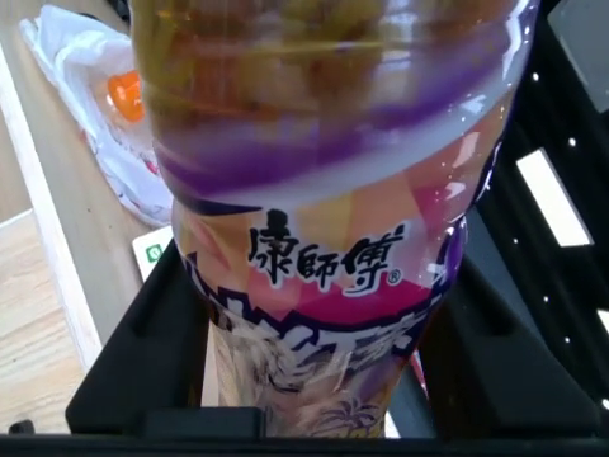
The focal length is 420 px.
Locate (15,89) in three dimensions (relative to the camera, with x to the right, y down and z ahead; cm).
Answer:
(-26.2, -12.6, 36.2)

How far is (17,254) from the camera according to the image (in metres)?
0.33

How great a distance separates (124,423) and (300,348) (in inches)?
1.28

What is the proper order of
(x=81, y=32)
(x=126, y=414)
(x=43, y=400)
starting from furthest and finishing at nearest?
(x=81, y=32) > (x=43, y=400) > (x=126, y=414)

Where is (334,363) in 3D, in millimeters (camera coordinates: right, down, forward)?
(6, 27, 83)

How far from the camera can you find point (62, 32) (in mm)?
453

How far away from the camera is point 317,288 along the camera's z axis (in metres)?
0.07

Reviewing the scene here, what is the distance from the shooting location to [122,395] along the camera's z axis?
7.0 cm

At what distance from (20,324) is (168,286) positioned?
303mm

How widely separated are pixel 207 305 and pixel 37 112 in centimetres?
39.5

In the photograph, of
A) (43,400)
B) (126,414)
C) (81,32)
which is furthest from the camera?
(81,32)

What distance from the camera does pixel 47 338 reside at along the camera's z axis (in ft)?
1.03

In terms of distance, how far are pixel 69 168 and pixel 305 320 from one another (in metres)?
0.40

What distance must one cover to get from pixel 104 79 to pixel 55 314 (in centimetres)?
37.8

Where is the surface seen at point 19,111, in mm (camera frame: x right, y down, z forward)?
(-255, -105, 357)

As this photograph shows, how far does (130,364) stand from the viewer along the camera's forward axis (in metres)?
0.08

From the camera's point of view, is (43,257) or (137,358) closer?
(137,358)

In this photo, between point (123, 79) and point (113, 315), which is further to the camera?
point (123, 79)

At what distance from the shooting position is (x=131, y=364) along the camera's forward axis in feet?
0.25

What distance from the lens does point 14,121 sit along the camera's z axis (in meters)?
0.35

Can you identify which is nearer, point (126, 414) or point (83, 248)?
point (126, 414)

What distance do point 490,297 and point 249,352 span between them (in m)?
0.05

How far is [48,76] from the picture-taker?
40.7 centimetres
